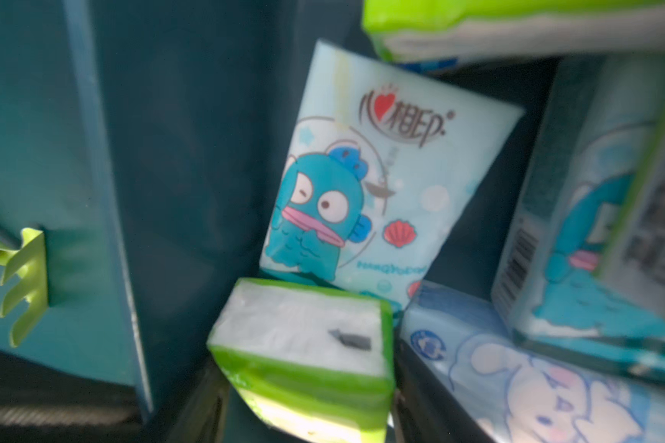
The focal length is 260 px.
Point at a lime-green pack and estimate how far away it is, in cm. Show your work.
Position in the image: (301, 342)
Edges: (208, 347), (394, 381)
Apparent size = √((394 − 208)² + (381 − 347)²) = 189 px
Real size ≈ 5.2 cm
Distance = focal length × real size ÷ apparent size = 260 × 5.2 ÷ 189 = 7.2 cm
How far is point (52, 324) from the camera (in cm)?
21.6
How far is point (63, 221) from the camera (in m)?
0.172
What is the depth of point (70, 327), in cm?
20.8
